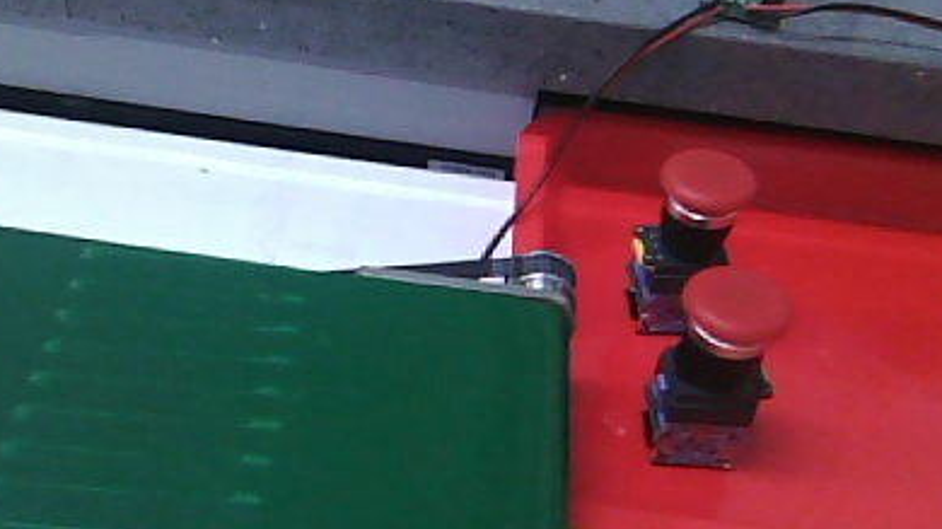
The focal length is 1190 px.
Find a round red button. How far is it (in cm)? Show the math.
Location: (735, 307)
Edges: (687, 312), (791, 312)
Apparent span = 791 - 687 = 104 px
Actual span ≈ 3.5 cm
Distance from the camera = focal length * actual span / apparent span = 1190 * 3.5 / 104 = 40.0 cm
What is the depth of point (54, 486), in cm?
34.9
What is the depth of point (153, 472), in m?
0.35
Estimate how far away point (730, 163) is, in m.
0.48
